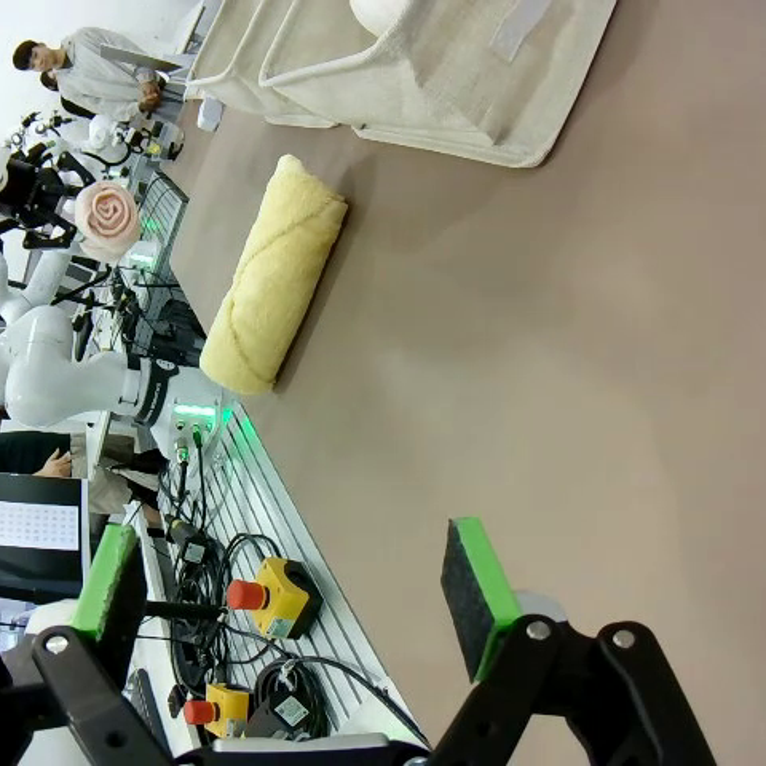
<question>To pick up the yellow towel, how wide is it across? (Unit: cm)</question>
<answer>8cm</answer>
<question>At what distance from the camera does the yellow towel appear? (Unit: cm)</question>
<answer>53cm</answer>
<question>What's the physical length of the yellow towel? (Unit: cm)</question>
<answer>22cm</answer>
